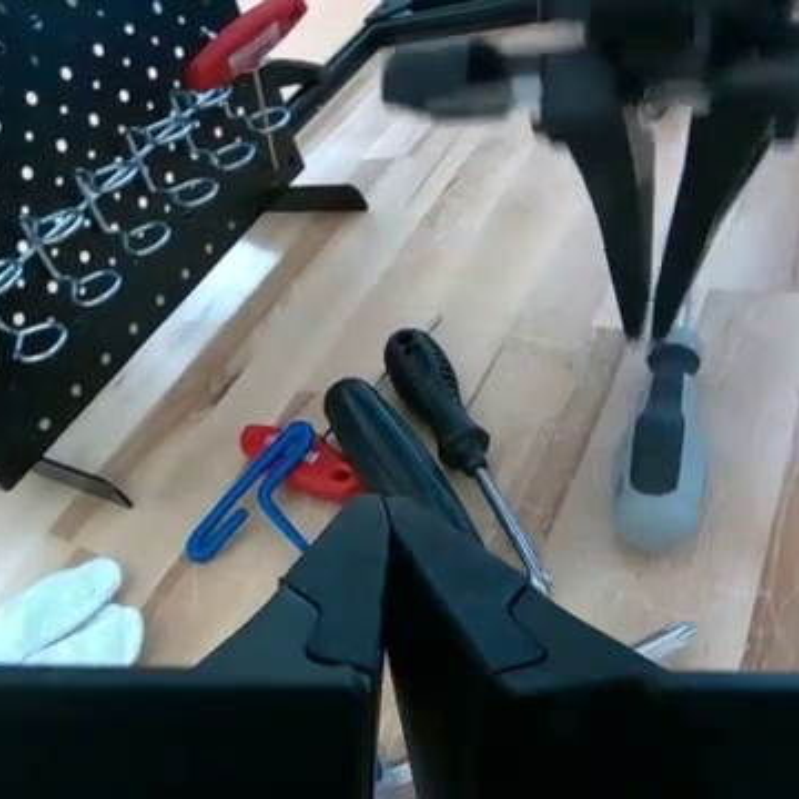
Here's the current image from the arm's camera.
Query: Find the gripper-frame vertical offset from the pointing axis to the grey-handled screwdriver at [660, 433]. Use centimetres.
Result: down: 4.1 cm
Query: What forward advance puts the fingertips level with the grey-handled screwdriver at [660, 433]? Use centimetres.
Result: ~14.5 cm
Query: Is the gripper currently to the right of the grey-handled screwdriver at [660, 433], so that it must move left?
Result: no
